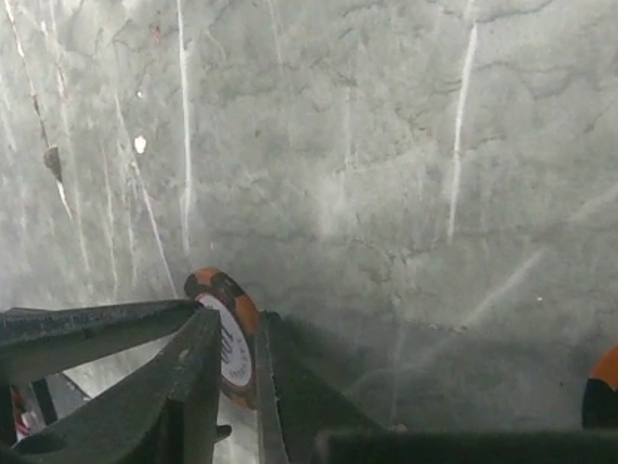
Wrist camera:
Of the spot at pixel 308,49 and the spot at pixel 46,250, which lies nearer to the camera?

Out of the spot at pixel 308,49 and the spot at pixel 46,250, closest to the camera is the spot at pixel 308,49.

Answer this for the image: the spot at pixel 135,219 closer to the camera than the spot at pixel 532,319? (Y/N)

N

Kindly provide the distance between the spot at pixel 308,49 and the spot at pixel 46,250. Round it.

The actual distance between the spot at pixel 308,49 and the spot at pixel 46,250 is close to 9 inches.

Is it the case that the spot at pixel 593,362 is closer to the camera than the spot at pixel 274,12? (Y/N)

Y

